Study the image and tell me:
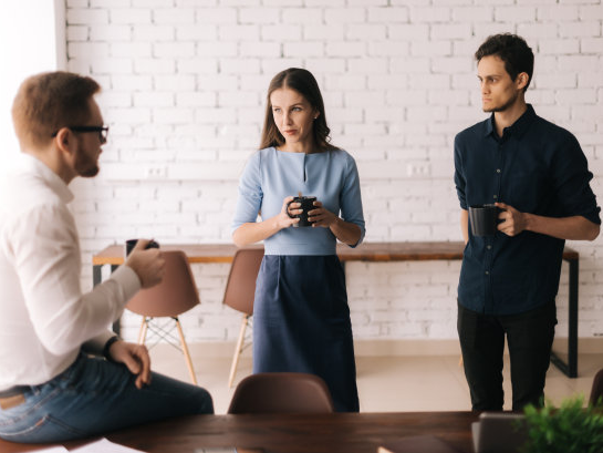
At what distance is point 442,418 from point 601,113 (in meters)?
3.38

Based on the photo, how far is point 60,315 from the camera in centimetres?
124

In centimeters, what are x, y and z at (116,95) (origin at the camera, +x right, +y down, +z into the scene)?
(-121, -85, 421)

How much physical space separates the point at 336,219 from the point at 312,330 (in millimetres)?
401

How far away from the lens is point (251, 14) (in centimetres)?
414

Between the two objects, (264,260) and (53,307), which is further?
(264,260)

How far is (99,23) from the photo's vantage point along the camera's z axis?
164 inches

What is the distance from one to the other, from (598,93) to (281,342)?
3070mm

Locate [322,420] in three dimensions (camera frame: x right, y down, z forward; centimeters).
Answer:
(5, 45, 149)

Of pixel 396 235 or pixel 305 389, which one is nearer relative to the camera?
pixel 305 389

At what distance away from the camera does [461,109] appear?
13.8 ft

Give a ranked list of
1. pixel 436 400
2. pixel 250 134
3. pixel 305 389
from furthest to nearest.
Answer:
1. pixel 250 134
2. pixel 436 400
3. pixel 305 389

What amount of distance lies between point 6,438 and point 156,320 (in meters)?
3.05

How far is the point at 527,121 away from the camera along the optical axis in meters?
2.22

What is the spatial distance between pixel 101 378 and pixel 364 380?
8.87 ft

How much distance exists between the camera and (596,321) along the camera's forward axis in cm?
436

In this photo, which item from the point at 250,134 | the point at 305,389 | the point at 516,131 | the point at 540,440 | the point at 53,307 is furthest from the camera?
the point at 250,134

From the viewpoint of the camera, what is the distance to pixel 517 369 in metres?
2.22

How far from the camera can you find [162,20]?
4.15m

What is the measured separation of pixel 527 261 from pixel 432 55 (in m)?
2.34

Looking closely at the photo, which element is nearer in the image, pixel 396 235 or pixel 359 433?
pixel 359 433

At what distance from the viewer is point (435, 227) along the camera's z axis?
4.31 m

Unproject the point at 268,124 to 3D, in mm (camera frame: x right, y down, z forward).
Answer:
(-121, -370, 2330)
